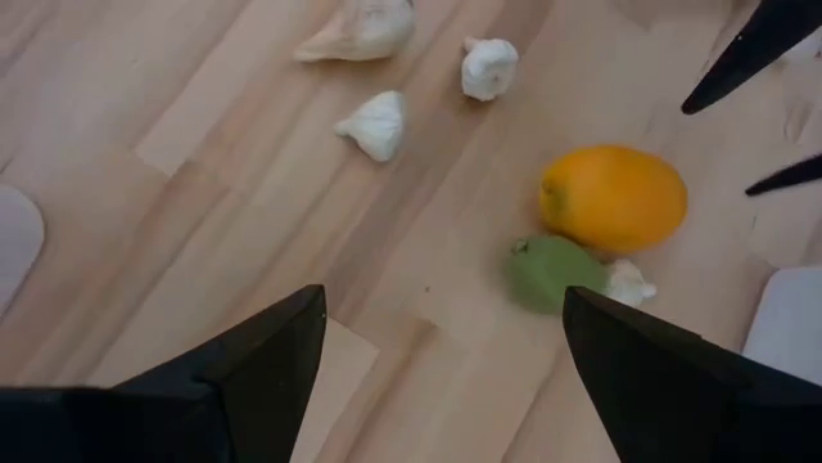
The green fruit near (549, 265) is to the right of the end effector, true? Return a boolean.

true

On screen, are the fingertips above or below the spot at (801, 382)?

above

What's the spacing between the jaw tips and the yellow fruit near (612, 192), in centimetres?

13.9 centimetres

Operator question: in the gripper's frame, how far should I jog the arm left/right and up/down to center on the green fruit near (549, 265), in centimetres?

right: 5.7 centimetres and down: 3.0 centimetres

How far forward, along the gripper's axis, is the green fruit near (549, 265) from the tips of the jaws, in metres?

0.095 metres

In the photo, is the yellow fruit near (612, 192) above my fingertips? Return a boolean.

true

